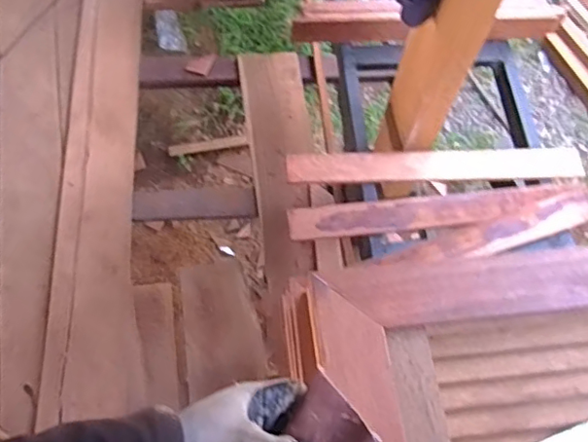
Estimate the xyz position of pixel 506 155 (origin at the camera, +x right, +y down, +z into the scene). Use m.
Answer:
(0.433, -0.134, 1.162)

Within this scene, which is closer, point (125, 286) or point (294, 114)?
point (125, 286)

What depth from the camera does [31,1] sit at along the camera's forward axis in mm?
1738

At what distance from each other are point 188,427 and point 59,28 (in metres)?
1.637

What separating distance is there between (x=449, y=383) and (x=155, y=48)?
2.481 m

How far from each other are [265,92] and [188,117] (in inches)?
35.19

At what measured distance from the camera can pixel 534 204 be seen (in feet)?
3.680

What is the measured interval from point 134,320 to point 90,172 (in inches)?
17.16

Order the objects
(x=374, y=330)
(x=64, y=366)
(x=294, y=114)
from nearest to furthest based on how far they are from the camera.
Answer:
(x=374, y=330), (x=64, y=366), (x=294, y=114)

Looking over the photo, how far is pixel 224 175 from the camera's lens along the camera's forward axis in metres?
2.405

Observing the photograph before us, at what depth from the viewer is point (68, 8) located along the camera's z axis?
1740mm

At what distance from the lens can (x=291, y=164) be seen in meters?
1.132

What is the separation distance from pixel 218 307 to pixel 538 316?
3.053ft

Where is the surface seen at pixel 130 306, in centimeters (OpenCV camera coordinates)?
(-41.0, 21.3, 138.2)

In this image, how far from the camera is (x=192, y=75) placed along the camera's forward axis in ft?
5.605

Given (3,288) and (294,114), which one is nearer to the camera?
(3,288)

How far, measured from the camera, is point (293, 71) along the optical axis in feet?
5.610

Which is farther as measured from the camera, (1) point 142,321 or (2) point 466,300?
(1) point 142,321

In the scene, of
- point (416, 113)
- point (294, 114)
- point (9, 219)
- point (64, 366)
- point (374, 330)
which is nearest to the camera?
point (374, 330)

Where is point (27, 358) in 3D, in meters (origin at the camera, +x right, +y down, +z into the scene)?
(-0.640, 0.330, 1.316)

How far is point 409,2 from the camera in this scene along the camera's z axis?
906mm

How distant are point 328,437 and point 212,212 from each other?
1.155m

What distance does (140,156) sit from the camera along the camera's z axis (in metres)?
2.447
